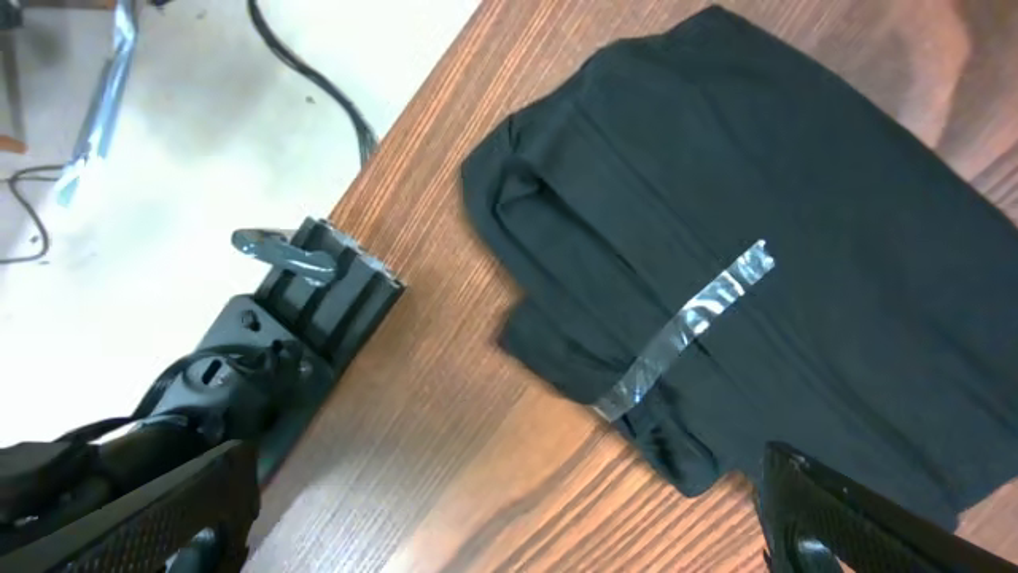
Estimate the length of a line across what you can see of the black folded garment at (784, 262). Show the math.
Actual span ≈ 18.0 cm
Opposite edges: (637, 445), (896, 124)
Span in pixels = √((896 - 637)² + (445 - 124)²) = 412 px
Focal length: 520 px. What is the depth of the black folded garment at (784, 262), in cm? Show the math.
Depth = focal length × actual span / span in pixels = 520 × 18.0 / 412 = 22.7 cm
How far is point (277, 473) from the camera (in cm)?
29.3
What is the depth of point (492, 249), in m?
0.248
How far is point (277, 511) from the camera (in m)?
0.295
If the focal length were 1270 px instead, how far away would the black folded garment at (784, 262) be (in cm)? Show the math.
Depth = focal length × actual span / span in pixels = 1270 × 18.0 / 412 = 55.5 cm
